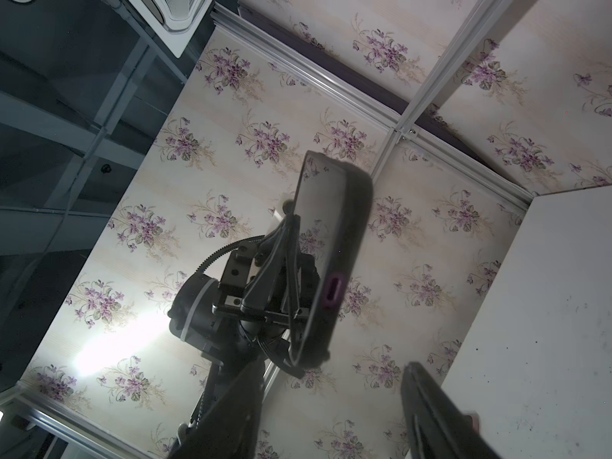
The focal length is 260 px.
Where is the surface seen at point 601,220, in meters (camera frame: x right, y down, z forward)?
(0.533, -0.015, 0.414)

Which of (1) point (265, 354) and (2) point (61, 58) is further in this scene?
(2) point (61, 58)

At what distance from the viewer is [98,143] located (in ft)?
7.528

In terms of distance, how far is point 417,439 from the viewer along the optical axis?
0.198 feet

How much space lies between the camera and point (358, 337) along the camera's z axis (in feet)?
2.270

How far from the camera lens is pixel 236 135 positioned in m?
0.717

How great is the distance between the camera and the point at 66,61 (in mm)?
2161

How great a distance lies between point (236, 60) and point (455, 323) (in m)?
0.897

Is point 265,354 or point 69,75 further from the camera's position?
point 69,75

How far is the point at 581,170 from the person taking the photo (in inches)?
18.40

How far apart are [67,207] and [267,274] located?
2.951 meters

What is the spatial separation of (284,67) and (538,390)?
2.800 feet

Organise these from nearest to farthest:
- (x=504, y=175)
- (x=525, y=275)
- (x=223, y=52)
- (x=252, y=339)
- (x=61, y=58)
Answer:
(x=252, y=339)
(x=525, y=275)
(x=504, y=175)
(x=223, y=52)
(x=61, y=58)

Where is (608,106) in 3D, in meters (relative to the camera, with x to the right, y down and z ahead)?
(0.474, -0.181, 0.357)

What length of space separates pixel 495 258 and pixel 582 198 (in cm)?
23.8

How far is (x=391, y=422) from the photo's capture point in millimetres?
675

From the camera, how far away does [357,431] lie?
2.240ft

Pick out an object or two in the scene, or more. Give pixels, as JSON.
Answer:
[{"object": "cased phone", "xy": [331, 246]}]
